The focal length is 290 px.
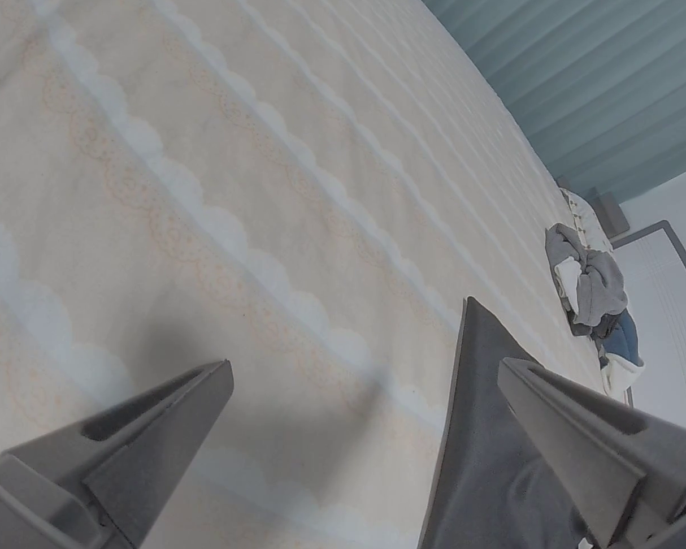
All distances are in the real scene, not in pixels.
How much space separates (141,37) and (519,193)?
23.98 inches

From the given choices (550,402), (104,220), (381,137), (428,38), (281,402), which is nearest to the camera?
(550,402)

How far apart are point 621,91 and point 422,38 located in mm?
1311

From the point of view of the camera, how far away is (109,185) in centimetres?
9.8

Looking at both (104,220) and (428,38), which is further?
(428,38)

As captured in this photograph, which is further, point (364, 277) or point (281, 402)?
point (364, 277)

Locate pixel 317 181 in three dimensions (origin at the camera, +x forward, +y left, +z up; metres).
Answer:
(0.173, 0.016, 0.056)

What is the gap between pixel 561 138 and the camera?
1.20m

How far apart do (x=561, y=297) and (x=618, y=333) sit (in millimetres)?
305

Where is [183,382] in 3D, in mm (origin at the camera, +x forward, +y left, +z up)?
(77, 45, -31)

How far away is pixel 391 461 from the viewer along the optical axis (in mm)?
144

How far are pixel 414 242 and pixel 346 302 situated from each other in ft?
0.28

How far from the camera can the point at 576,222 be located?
101.4 cm

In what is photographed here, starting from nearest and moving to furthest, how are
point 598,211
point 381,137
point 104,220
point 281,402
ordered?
1. point 104,220
2. point 281,402
3. point 381,137
4. point 598,211

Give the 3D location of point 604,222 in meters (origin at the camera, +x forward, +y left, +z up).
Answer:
(1.255, -1.459, 0.234)

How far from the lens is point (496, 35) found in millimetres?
963

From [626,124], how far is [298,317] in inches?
73.50

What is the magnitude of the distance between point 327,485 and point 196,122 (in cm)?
18.3

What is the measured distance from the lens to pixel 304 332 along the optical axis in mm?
140

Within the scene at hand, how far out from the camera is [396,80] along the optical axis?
0.30 metres

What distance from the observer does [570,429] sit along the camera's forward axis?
0.183ft

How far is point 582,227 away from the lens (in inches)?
38.84

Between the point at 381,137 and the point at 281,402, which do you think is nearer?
the point at 281,402
